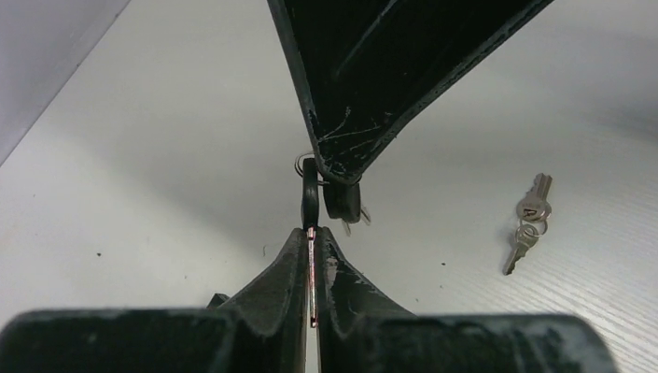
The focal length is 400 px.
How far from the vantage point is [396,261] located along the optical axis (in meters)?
0.324

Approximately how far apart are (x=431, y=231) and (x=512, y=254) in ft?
0.199

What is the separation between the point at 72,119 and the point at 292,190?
13.04 inches

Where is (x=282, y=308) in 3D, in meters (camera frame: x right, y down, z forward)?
(-0.009, 0.024, 0.078)

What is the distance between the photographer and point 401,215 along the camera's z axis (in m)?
0.337

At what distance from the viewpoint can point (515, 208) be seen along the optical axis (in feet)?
1.031

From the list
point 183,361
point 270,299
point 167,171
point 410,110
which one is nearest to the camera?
point 183,361

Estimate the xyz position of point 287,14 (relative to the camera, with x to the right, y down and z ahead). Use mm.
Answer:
(-9, -38, 88)

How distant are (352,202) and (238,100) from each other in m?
0.332

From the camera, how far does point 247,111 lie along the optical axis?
42.4cm

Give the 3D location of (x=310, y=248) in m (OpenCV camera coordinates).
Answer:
(-0.006, 0.019, 0.123)

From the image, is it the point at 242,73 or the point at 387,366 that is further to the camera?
the point at 242,73

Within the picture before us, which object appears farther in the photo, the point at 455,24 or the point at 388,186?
the point at 388,186

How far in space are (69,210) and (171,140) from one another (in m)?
0.141

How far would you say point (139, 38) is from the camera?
0.523m

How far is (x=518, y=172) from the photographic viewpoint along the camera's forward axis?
0.324 m

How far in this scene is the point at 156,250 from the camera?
391 millimetres

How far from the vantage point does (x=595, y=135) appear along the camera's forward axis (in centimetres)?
31.8

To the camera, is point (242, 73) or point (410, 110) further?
point (242, 73)

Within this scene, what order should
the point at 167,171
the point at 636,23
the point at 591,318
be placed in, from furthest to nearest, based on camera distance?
the point at 167,171 → the point at 636,23 → the point at 591,318

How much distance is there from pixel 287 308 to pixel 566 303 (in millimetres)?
271

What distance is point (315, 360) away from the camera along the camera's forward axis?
1.027 ft

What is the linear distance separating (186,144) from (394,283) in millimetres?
264
